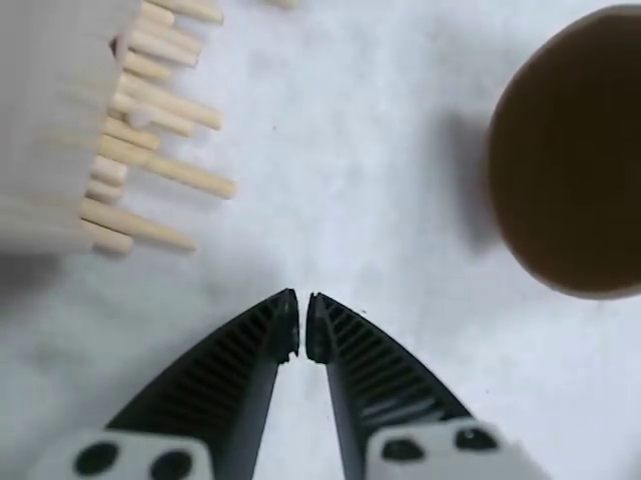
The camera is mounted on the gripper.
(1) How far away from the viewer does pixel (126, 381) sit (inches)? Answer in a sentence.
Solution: Pixel (126, 381) lies at roughly 5.3 inches from the camera.
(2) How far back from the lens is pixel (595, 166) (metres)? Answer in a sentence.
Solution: The camera is separated from pixel (595, 166) by 0.133 metres.
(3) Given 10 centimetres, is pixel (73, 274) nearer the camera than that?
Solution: No.
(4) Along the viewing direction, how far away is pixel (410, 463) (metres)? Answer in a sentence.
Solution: Seen from the camera, pixel (410, 463) lies at a depth of 0.071 metres.
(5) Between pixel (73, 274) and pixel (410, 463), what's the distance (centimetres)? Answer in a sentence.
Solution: Measured point to point, pixel (73, 274) and pixel (410, 463) are 10.8 centimetres apart.
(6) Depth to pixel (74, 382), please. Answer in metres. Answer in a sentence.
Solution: Pixel (74, 382) lies at roughly 0.132 metres from the camera.
